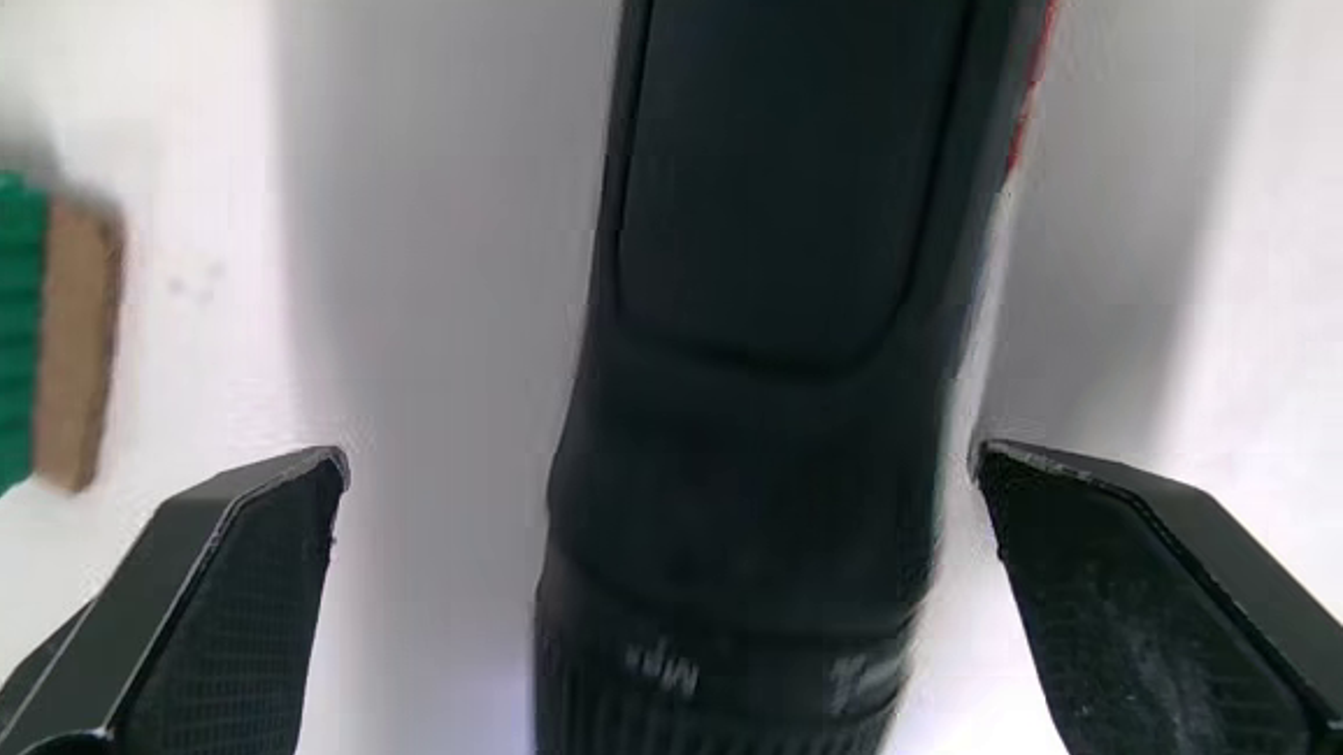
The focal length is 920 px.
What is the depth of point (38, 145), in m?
0.133
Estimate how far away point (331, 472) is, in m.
0.101
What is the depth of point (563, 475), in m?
0.095
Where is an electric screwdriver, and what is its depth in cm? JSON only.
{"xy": [891, 15], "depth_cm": 7.2}
